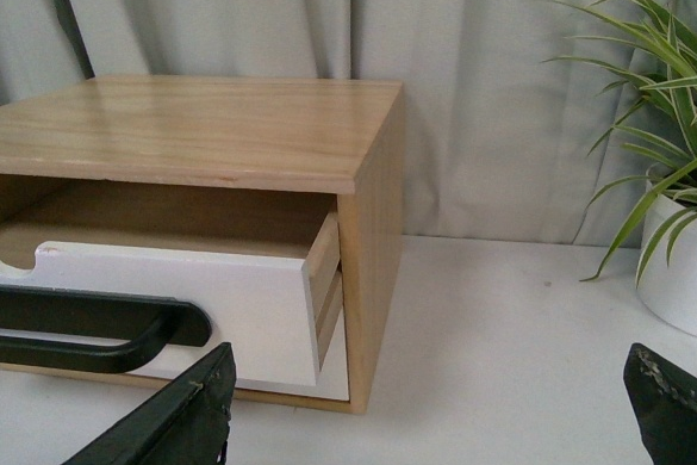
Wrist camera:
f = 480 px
- How far are the gripper fingertips from the drawer near (251, 302)?
A: 15 mm
B: 71 mm
C: 33 mm
D: 153 mm
- D
